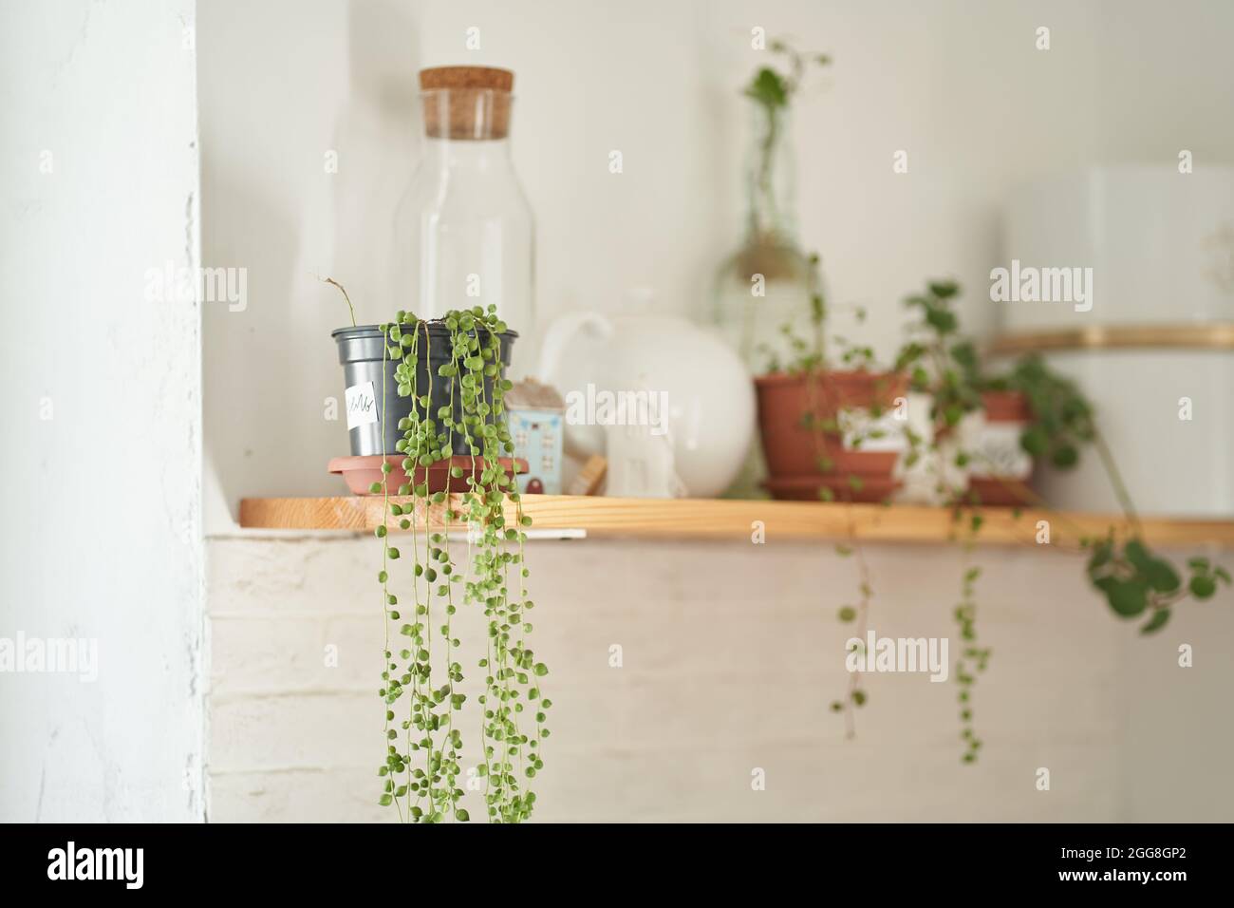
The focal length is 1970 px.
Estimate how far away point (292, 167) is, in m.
1.294
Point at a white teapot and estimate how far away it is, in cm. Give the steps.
Position in the image: (650, 401)
Endpoints: (550, 329), (739, 464)
Size in pixels = sqrt((739 - 550)^2 + (464 - 329)^2) = 232 px
Real size ≈ 15.8 cm
Distance from the camera = focal length * real size / size in pixels = 1970 * 15.8 / 232 = 134.2 cm
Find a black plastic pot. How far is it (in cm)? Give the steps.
Position in the image: (382, 372)
Endpoints: (345, 399), (517, 335)
Size in pixels = sqrt((517 - 345)^2 + (399 - 335)^2) = 184 px
Real size ≈ 10.9 cm
Distance from the camera = focal length * real size / size in pixels = 1970 * 10.9 / 184 = 116.7 cm
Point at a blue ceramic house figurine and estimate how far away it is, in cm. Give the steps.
Position in the image: (537, 435)
Endpoints: (530, 378), (546, 494)
Size in pixels = sqrt((546 - 530)^2 + (494 - 378)^2) = 117 px
Real size ≈ 7.5 cm
Distance from the camera = focal length * real size / size in pixels = 1970 * 7.5 / 117 = 126.3 cm
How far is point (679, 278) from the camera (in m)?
1.478
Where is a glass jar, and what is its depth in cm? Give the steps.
Position in the image: (469, 210)
Endpoints: (455, 66), (509, 376)
Size in pixels = sqrt((509 - 455)^2 + (376 - 66)^2) = 315 px
Real size ≈ 20.8 cm
Distance from the camera = focal length * real size / size in pixels = 1970 * 20.8 / 315 = 130.1 cm
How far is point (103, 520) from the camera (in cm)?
126.9
